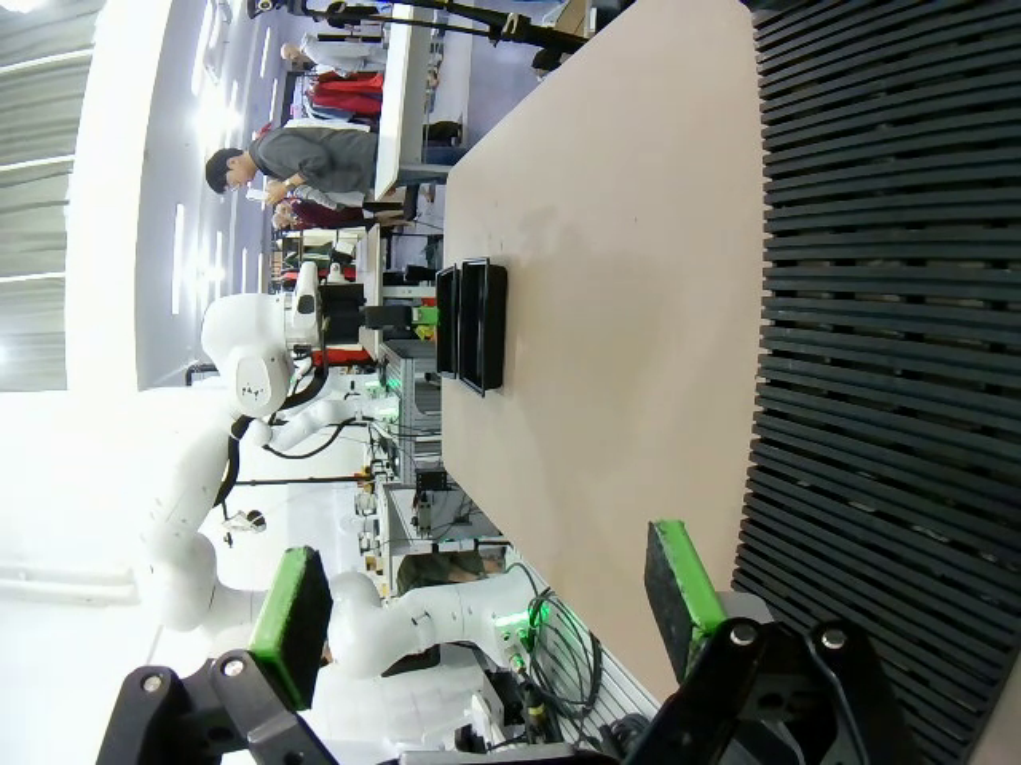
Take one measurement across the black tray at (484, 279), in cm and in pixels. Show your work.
Real size ~ 19.3 cm
Opposite edges: (482, 258), (482, 394)
Apparent size = 394 - 258 = 136 px
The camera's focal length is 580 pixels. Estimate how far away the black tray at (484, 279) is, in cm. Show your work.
Depth = focal length * real size / apparent size = 580 * 19.3 / 136 = 82.3 cm
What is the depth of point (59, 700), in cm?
256.2
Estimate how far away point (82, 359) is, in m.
3.538
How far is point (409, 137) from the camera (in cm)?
193.2
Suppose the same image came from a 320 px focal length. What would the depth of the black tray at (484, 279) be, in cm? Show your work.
Depth = focal length * real size / apparent size = 320 * 19.3 / 136 = 45.4 cm
